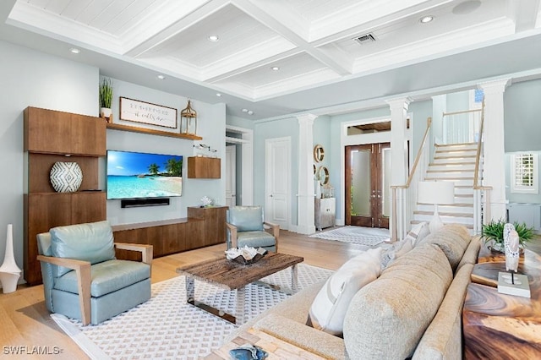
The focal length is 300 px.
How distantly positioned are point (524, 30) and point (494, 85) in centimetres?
137

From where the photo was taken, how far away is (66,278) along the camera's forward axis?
2.62 metres

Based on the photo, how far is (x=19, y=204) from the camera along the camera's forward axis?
143 inches

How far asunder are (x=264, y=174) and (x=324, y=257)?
3.46 m

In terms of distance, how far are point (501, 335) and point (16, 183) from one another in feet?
15.2

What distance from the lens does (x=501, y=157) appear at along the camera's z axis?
4488 mm

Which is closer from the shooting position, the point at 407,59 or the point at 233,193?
the point at 407,59

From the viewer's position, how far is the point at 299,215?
7.07 m

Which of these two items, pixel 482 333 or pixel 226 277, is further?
pixel 226 277

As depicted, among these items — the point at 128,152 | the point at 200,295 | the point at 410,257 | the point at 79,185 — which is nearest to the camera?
the point at 410,257

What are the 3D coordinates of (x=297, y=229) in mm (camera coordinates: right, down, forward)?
(631, 1171, 7148)

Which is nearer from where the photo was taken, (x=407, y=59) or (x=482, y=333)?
(x=482, y=333)

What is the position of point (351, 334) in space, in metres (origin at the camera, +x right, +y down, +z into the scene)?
(0.27, 0.51, 0.99)

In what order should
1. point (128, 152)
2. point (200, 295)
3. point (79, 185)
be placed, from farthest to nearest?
point (128, 152)
point (79, 185)
point (200, 295)

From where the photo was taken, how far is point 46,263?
8.99 feet

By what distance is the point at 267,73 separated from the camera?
5066 mm

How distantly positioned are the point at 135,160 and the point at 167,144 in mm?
749

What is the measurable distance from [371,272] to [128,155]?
14.3ft

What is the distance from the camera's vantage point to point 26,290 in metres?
3.35

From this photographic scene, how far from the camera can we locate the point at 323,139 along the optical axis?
26.7 ft

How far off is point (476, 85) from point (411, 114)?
2029mm

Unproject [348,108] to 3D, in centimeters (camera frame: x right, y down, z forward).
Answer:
(165, -150, 636)

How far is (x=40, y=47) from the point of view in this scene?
363cm
